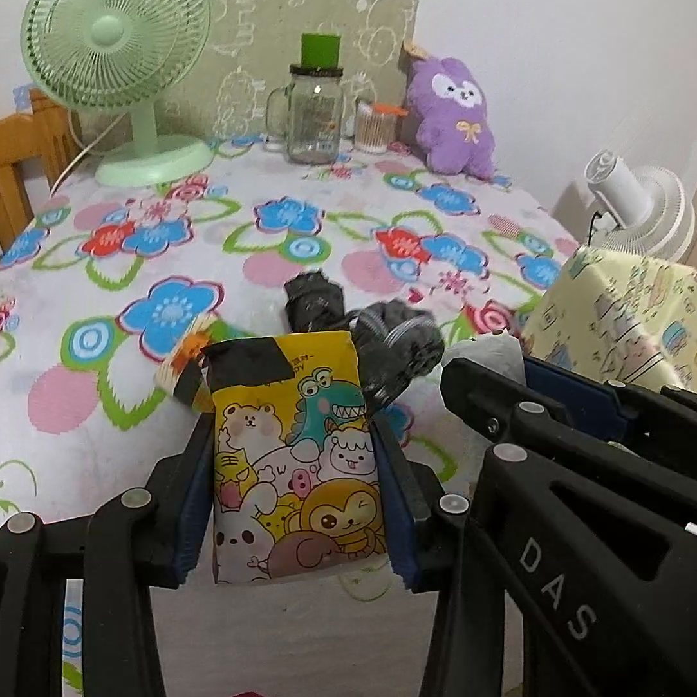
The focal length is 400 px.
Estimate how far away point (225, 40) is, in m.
0.495
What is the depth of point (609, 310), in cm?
17.6
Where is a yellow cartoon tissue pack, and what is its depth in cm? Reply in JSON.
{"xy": [296, 504], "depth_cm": 9.3}
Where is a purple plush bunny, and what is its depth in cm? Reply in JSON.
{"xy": [454, 132], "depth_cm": 50.3}
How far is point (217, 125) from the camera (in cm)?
59.3
